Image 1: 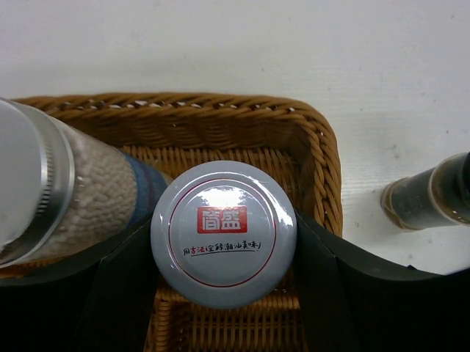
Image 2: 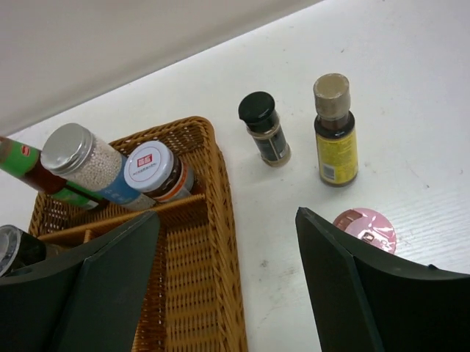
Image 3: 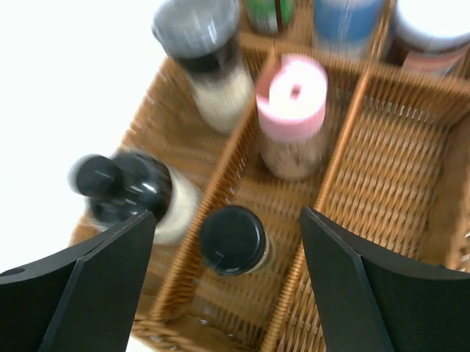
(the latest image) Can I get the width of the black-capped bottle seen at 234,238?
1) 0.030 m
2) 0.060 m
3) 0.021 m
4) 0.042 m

4) 0.042 m

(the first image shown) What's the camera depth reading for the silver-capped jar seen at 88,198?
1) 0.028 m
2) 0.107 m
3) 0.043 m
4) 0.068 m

2) 0.107 m

